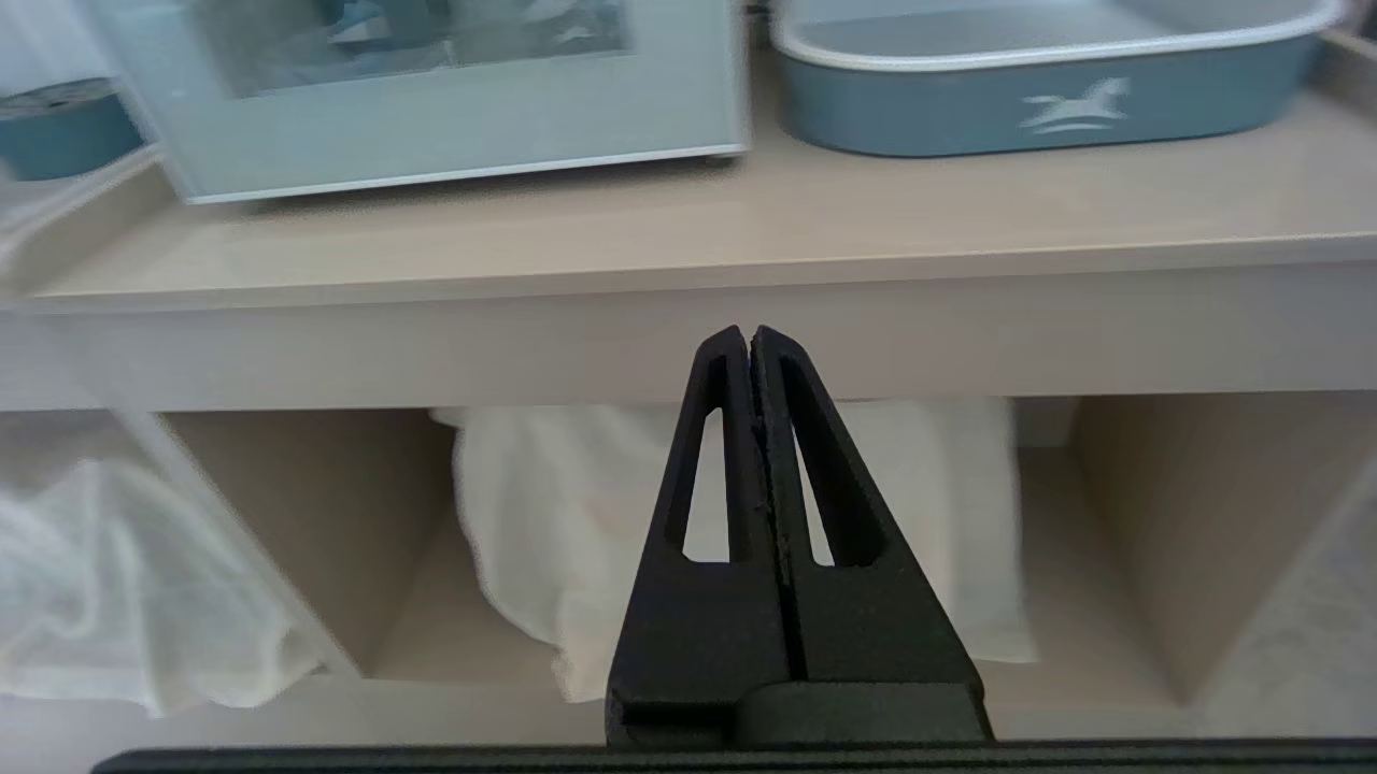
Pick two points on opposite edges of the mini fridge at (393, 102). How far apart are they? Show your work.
True span ≈ 37.6 cm
Edge pixels: (129, 102), (747, 102)
Apparent span = 747 - 129 = 618 px
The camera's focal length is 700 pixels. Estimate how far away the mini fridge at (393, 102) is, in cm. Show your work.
Depth = focal length × true span / apparent span = 700 × 37.6 / 618 = 42.6 cm
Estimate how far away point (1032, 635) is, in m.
0.709
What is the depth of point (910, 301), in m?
0.373
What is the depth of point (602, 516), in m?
0.654
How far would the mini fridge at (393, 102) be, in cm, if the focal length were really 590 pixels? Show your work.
Depth = focal length × true span / apparent span = 590 × 37.6 / 618 = 35.9 cm
